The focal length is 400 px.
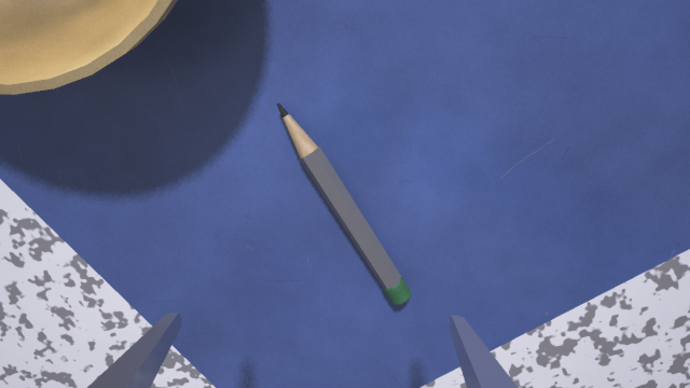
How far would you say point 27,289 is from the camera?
0.661ft

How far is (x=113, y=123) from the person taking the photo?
0.172 meters

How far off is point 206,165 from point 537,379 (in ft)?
0.659

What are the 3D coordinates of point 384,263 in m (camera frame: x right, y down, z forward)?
(0.018, 0.031, 0.180)

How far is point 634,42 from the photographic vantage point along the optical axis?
15.5 centimetres

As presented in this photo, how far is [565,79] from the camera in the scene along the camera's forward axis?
160mm

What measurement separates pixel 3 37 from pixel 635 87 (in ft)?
0.785

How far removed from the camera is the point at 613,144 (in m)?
0.169

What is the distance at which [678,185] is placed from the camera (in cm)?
17.4

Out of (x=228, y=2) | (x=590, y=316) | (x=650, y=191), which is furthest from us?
(x=590, y=316)

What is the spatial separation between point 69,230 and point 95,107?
0.206ft

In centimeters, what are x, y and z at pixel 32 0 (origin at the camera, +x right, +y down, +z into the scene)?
(-11.6, -7.2, 14.8)

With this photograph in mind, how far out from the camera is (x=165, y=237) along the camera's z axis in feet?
0.621

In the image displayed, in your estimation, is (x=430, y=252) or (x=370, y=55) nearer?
(x=370, y=55)

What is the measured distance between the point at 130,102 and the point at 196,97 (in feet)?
0.093

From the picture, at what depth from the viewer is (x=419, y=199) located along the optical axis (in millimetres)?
179

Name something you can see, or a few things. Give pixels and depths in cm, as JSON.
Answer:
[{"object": "pencil", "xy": [347, 211], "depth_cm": 17.2}]

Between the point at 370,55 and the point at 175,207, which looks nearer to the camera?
the point at 370,55
